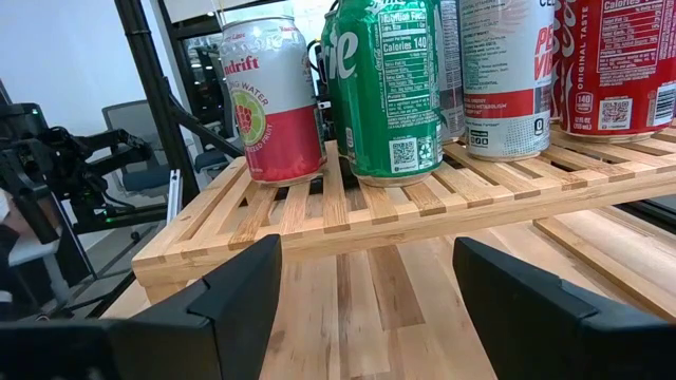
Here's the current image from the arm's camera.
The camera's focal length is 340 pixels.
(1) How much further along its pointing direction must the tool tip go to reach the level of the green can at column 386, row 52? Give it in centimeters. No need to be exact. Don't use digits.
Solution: Twelve centimetres
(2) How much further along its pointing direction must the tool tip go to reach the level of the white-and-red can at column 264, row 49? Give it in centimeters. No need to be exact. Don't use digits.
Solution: Sixteen centimetres
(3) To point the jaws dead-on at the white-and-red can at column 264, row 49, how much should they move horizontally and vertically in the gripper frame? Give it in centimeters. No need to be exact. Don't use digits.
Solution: Seven centimetres left / six centimetres up
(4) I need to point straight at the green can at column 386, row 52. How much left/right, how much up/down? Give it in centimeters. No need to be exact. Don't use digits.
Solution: One centimetre right / six centimetres up
